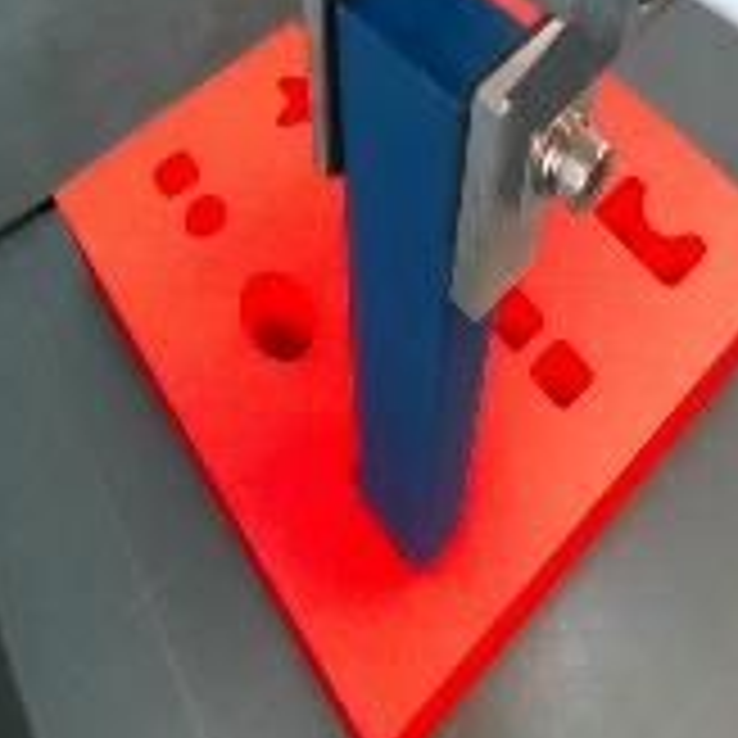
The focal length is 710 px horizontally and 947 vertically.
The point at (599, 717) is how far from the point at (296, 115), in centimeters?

about 24.1 centimeters

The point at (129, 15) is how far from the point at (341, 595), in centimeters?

about 27.1 centimeters

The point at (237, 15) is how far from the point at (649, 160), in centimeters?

about 23.4 centimeters

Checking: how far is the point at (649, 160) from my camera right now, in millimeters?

about 308 millimeters

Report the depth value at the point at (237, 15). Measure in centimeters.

about 40.0 centimeters

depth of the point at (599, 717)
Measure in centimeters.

about 26.5 centimeters

